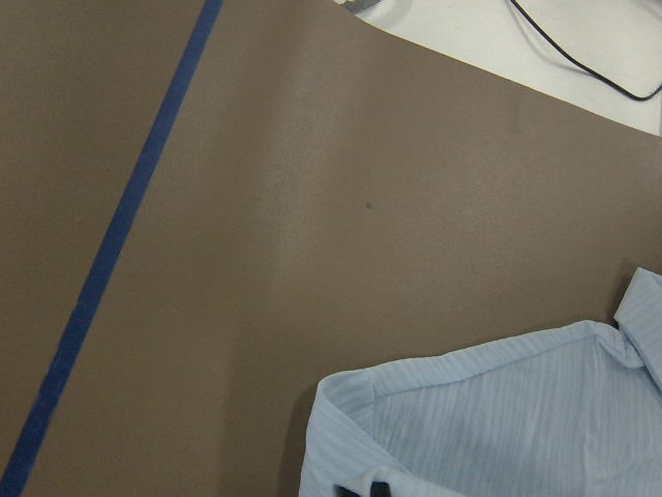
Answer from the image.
Question: Estimate the camera's range to the point at [52, 280].
Answer: around 22.8 cm

Question: Estimate the camera's range to the point at [477, 373].
Answer: around 26.0 cm

Question: Estimate the camera's range to the point at [538, 114].
Answer: around 31.4 cm

Question: Estimate the camera's range to the point at [101, 396].
Answer: around 22.0 cm

Question: Estimate the camera's range to the point at [132, 405].
Answer: around 22.2 cm

Question: Estimate the camera's range to the point at [253, 363].
Answer: around 23.8 cm

Question: The point at [52, 280] is how far from the point at [538, 114]?
Answer: around 29.9 cm

Question: Given 10 cm, is the point at [178, 147] nearer the camera than that? (yes/no)
Answer: no

